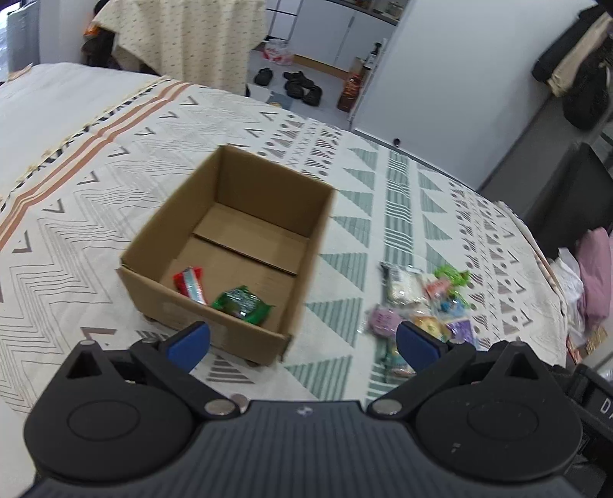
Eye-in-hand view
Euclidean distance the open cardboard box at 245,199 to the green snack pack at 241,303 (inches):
6
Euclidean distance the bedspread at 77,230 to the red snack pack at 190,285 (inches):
8
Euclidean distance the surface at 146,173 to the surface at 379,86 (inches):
55
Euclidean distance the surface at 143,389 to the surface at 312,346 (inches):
10
